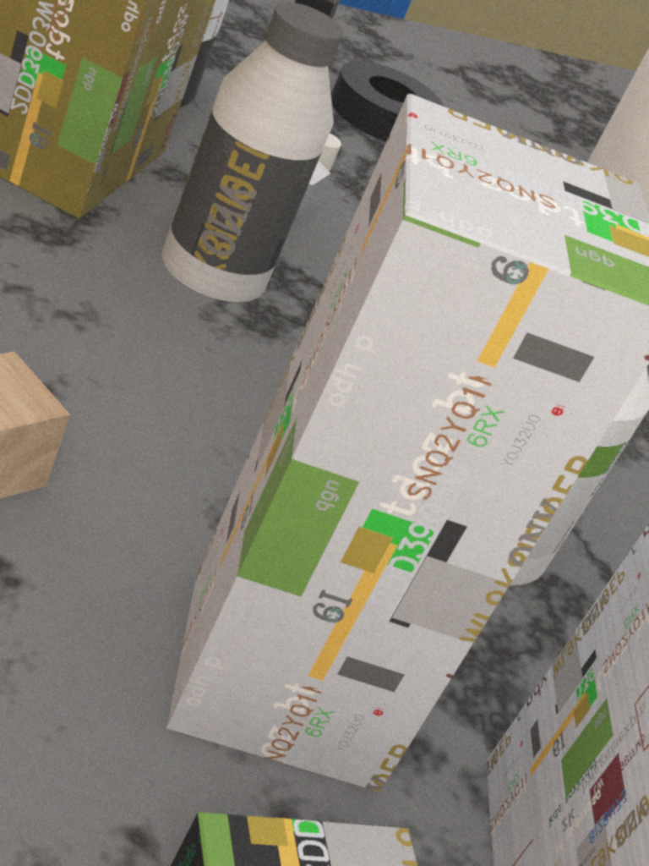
Operator: how far the bottle @ <255, 159> from the box @ <415, 443>
Robot: approximately 26.2 centimeters
Operator: What's the length of the vector from the surface at <395, 678> to the surface at <444, 693>?
Robot: approximately 8.1 centimeters
Operator: From the camera, how far is the box @ <415, 443>?
Robot: approximately 35.8 centimeters
Operator: Give the depth of the surface at <221, 479> relative to the camera.
Robot: approximately 52.9 centimeters
